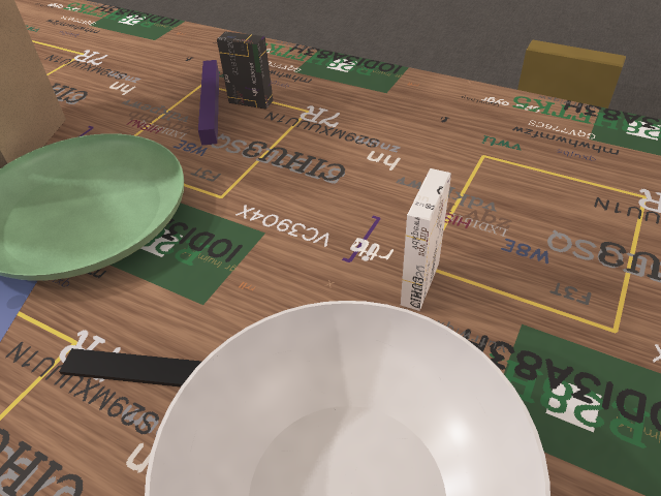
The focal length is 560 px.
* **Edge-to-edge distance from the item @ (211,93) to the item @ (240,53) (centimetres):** 1
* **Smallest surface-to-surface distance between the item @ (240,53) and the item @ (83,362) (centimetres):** 27
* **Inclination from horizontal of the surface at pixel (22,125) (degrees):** 90
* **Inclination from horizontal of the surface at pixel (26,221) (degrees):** 0
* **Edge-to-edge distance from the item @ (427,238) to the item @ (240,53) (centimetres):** 23
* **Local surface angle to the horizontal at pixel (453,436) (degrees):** 38
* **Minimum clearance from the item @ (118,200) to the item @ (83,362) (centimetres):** 5
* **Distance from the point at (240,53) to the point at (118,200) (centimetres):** 17
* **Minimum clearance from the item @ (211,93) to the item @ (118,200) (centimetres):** 4
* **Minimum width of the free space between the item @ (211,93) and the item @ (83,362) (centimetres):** 21
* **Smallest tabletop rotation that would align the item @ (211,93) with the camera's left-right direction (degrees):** 83
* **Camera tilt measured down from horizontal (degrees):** 45
